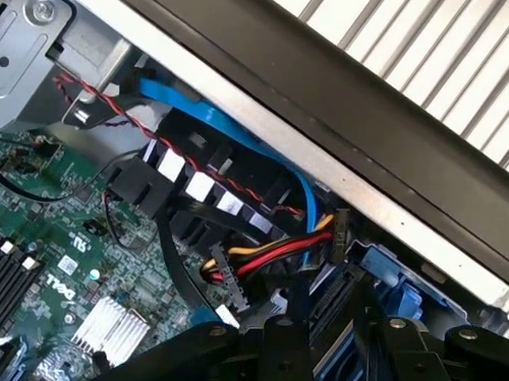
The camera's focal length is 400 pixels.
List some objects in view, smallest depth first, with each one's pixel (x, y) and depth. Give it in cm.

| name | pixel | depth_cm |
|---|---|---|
| black power connector | [340, 225] | 16.1 |
| blue flat cable | [204, 111] | 16.6 |
| silver heatsink | [113, 329] | 30.9 |

